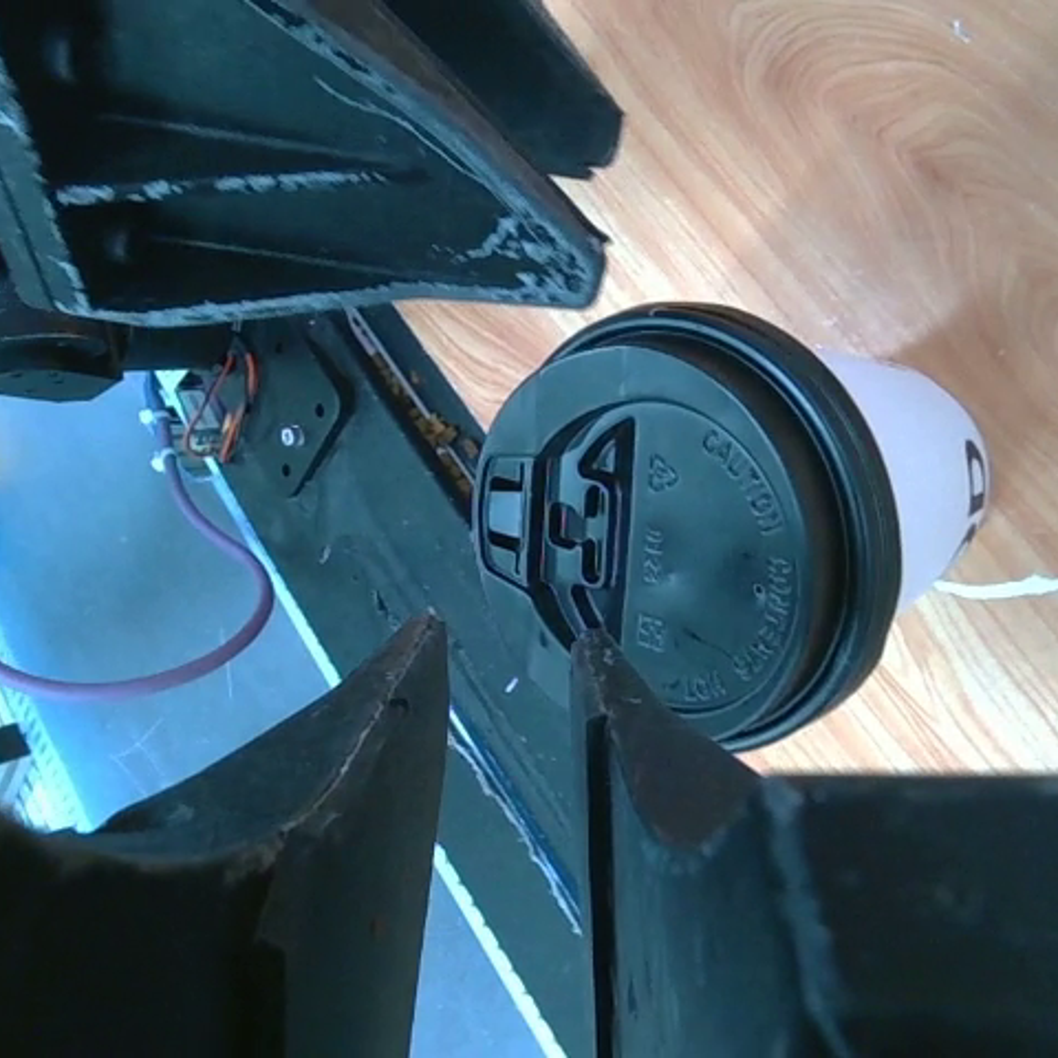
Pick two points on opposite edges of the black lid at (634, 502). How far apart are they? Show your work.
True span ≈ 8.5 cm
Opposite edges: (480, 461), (900, 573)
Apparent span = √((900 - 480)² + (573 - 461)²) = 435 px
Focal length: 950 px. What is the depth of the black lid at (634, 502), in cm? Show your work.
Depth = focal length × true span / apparent span = 950 × 8.5 / 435 = 18.6 cm
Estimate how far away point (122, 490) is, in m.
0.568
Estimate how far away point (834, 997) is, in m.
0.030
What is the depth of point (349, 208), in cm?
14.4
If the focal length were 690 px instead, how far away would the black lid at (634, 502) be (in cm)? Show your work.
Depth = focal length × true span / apparent span = 690 × 8.5 / 435 = 13.5 cm
